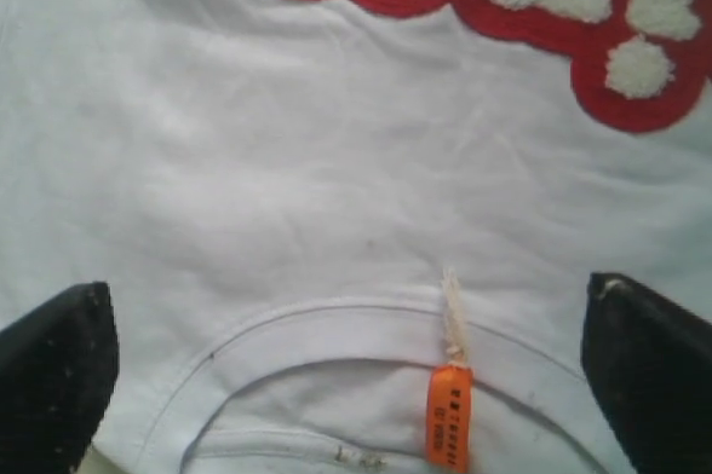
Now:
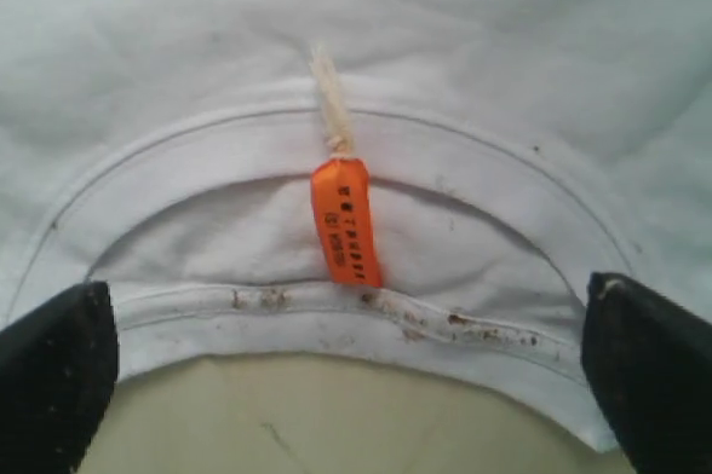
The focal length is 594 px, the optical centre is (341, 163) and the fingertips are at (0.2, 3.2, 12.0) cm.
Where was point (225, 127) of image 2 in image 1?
[363, 312]
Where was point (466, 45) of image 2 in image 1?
[568, 292]
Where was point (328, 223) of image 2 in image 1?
[437, 415]
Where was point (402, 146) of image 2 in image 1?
[504, 361]
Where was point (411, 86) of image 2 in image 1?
[517, 314]
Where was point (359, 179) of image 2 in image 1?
[468, 385]
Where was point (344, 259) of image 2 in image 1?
[442, 446]
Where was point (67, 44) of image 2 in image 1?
[259, 224]
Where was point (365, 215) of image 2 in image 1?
[466, 414]
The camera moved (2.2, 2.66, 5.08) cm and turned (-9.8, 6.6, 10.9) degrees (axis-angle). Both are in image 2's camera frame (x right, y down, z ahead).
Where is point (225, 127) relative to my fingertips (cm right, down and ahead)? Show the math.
Same point in image 1: (363, 312)
Lens distortion: small
With the camera's turn undone = (363, 312) rotated by (9.8, -6.6, -10.9) degrees = (313, 208)
Shift in x = 313 - 225 = 88 px
Pixels from centre = 313 - 341 = -28 px
Depth = (focal length * move right - pixels from centre * move ahead) / shift = (594 * 2.2 - (-28) * 5.08) / 88 = (1306.8 - (-142.24)) / 88 = 1449.04 / 88 = 16.5 cm
Right of the camera = (x - centre x) * depth / focal length = (225 - 341) * 16.5 / 594 = -3.2 cm
Down from the camera = (y - centre y) * depth / focal length = (127 - 163) * 16.5 / 594 = -1.0 cm
Offset = (right, down, depth) - fingertips = (-3.2, -1.0, 16.5) - (0.2, 3.2, 12.0) = (-3.4, -4.2, 4.5) cm
Would the fingertips close on that exact spot? no
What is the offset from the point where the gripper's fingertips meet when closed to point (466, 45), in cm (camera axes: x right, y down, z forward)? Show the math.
Same point in image 1: (568, 292)
Lens distortion: small
With the camera's turn undone = (568, 292) rotated by (9.8, -6.6, -10.9) degrees = (500, 150)
Shift in y = 150 - 45 = 105 px
Pixels from centre = 150 - 163 = -13 px
Depth = (focal length * move down - pixels from centre * move ahead) / shift = (594 * 2.66 - (-13) * 5.08) / 105 = (1580.04 - (-66.04)) / 105 = 1646.08 / 105 = 15.7 cm
Right of the camera = (x - centre x) * depth / focal length = (466 - 341) * 15.7 / 594 = 3.3 cm
Down from the camera = (y - centre y) * depth / focal length = (45 - 163) * 15.7 / 594 = -3.1 cm
Offset = (right, down, depth) - fingertips = (3.3, -3.1, 15.7) - (0.2, 3.2, 12.0) = (3.1, -6.3, 3.7) cm
Would the fingertips close on that exact spot? no
